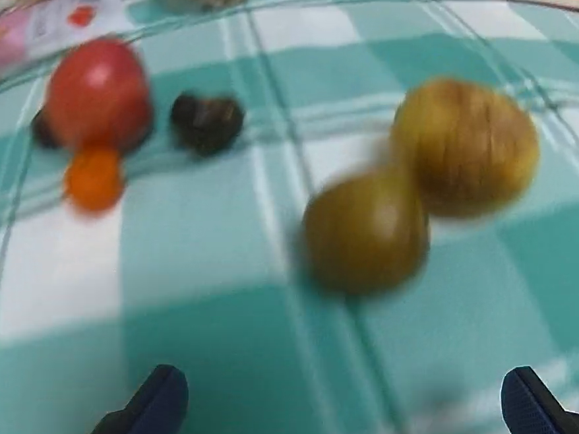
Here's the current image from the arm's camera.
**Question:** Which horizontal direction in the camera image points from the brownish-green round fruit seen at (x=365, y=226) toward the red pomegranate seen at (x=97, y=101): left or right?
**Answer:** left

**Question:** Which of the red pomegranate seen at (x=97, y=101) or the brownish-green round fruit seen at (x=365, y=226) would come nearer the other if slid leftward in the camera's view?
**Answer:** the brownish-green round fruit

**Question:** If this photo were turned upside down, which would then appear higher in it: the red pomegranate seen at (x=97, y=101) or the small orange mandarin seen at (x=93, y=184)?
**Answer:** the small orange mandarin

**Question:** If you crop this photo a little at a time from the bottom edge, which of the red pomegranate seen at (x=97, y=101) or the brownish-green round fruit seen at (x=365, y=226) gets cut off first?
**Answer:** the brownish-green round fruit

